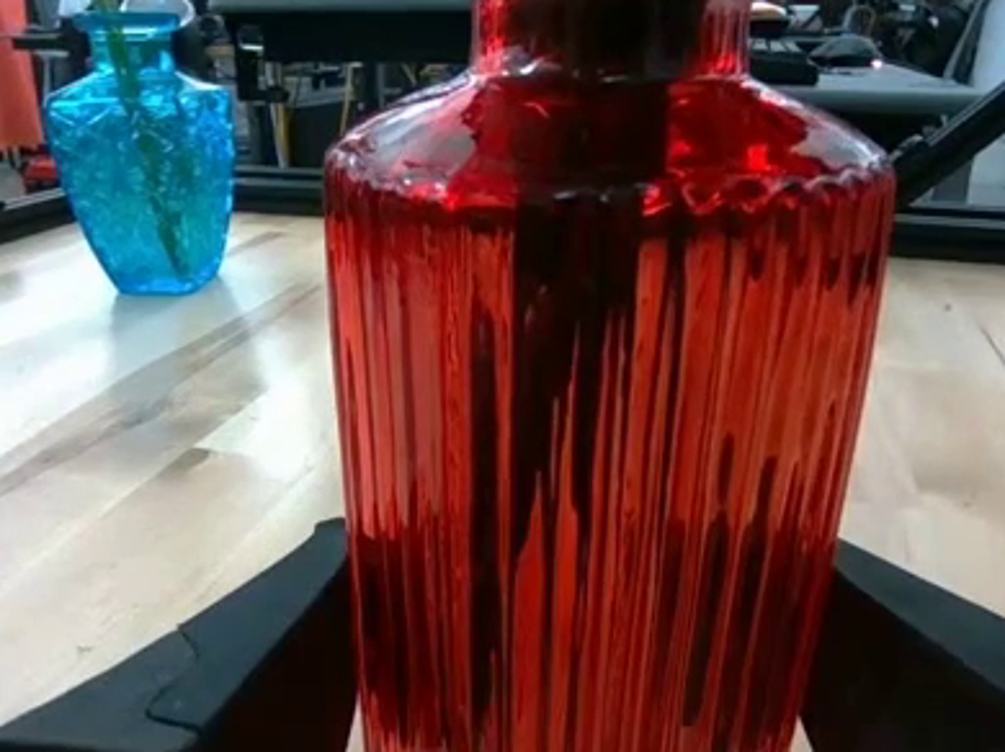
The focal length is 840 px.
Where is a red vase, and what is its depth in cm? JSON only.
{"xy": [606, 408], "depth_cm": 6.5}
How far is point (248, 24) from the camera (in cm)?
89.5
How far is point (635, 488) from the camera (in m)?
0.068
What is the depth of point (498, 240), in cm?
6.2
